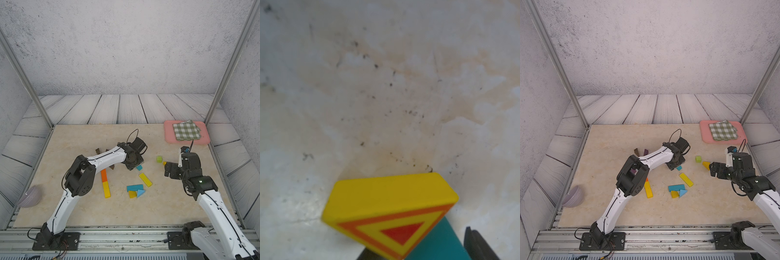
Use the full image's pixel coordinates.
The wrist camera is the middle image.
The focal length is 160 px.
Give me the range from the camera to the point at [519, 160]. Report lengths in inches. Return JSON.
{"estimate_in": 3.7}
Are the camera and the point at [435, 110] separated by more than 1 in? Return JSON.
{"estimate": true}
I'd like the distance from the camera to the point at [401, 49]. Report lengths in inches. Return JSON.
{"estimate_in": 2.9}
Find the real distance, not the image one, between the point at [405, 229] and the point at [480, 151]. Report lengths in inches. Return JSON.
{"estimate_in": 2.4}
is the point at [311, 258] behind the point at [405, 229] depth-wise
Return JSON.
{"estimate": true}
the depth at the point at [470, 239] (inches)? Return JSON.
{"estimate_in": 3.0}
